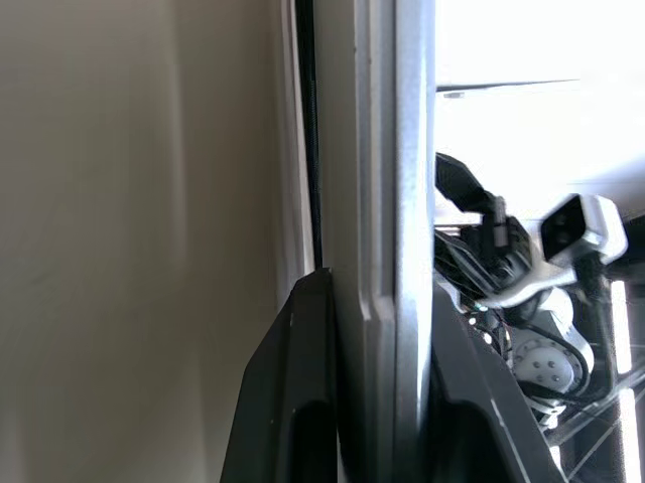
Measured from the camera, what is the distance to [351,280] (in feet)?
0.207

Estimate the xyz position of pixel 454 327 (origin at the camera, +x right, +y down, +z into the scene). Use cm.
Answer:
(2.3, 1.6, 7.1)

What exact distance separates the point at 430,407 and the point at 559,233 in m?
0.244

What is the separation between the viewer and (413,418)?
0.061 meters

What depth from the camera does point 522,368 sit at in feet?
1.070

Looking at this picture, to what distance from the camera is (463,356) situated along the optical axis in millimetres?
65

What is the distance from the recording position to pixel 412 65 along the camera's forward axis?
0.056 metres

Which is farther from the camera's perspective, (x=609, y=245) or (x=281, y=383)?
(x=609, y=245)

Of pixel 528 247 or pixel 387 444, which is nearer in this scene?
pixel 387 444

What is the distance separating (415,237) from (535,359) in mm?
324

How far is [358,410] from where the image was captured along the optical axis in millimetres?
64

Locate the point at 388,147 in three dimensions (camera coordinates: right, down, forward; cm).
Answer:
(0.9, -1.3, 5.7)

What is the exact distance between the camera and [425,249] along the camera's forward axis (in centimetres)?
5.8

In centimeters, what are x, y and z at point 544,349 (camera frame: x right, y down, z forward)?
(17.9, 8.9, 31.6)

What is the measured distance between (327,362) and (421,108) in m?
0.041

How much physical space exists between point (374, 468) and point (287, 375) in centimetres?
2.1

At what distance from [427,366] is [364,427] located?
0.047ft

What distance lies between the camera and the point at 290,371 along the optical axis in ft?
0.202

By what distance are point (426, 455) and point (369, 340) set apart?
0.023 m

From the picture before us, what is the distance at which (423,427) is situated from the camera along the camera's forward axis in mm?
62

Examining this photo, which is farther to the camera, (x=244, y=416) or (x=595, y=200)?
(x=595, y=200)
